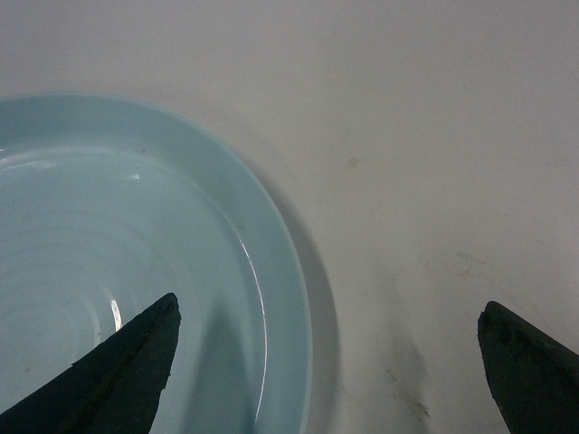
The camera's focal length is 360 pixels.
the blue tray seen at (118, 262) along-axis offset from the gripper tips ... 0.03 m
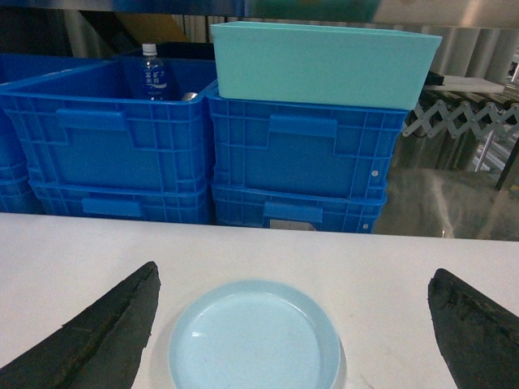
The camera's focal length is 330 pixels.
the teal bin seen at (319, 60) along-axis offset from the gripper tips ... 0.42 m
